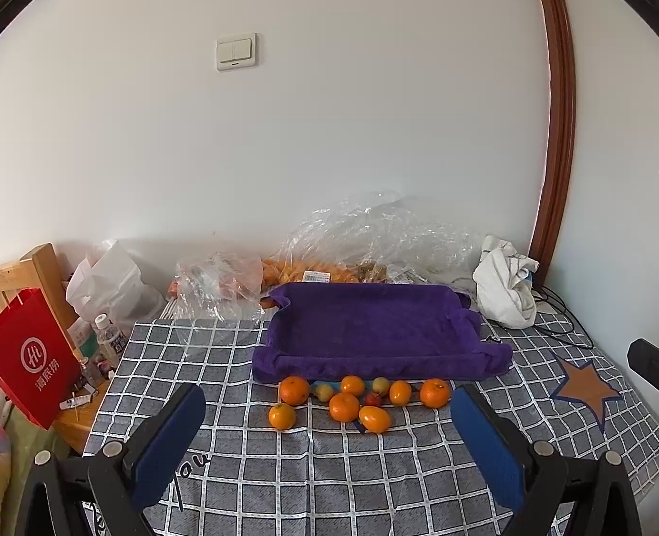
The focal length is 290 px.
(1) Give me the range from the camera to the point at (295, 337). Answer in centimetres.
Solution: Close to 47.3 centimetres.
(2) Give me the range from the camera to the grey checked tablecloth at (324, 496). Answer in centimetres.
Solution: Close to 24.1 centimetres.
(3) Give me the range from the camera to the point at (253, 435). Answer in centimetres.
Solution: Close to 31.0 centimetres.
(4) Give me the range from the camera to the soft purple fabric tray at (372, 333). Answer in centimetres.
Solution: Close to 48.6 centimetres.
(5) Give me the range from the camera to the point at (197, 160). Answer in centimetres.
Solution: Close to 58.5 centimetres.
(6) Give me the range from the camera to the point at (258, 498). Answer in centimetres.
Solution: Close to 23.4 centimetres.
